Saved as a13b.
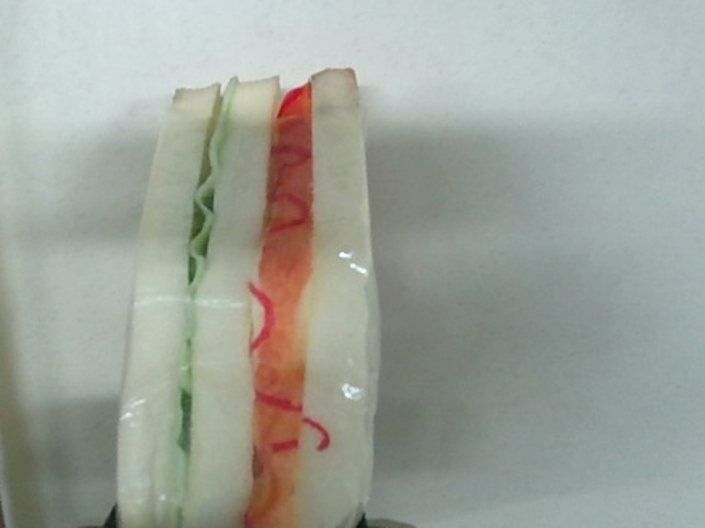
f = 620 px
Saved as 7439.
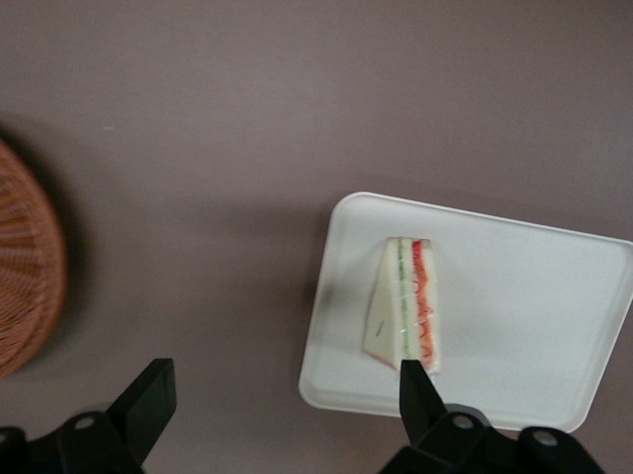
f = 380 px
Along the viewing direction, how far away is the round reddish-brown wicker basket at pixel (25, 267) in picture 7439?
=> From where the picture was taken, the round reddish-brown wicker basket at pixel (25, 267) in picture 7439 is about 39.8 centimetres away.
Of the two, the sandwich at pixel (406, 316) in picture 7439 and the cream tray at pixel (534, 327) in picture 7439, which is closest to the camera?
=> Of the sandwich at pixel (406, 316) in picture 7439 and the cream tray at pixel (534, 327) in picture 7439, the one in front from the camera's view is the sandwich.
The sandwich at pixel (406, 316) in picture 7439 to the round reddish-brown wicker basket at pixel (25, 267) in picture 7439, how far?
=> Measured point to point, the sandwich at pixel (406, 316) in picture 7439 and the round reddish-brown wicker basket at pixel (25, 267) in picture 7439 are 39.5 centimetres apart.
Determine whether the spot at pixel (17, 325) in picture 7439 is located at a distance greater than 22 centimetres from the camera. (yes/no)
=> yes
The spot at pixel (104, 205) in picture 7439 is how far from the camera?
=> The z-distance from the camera to the spot at pixel (104, 205) in picture 7439 is 40.1 centimetres.
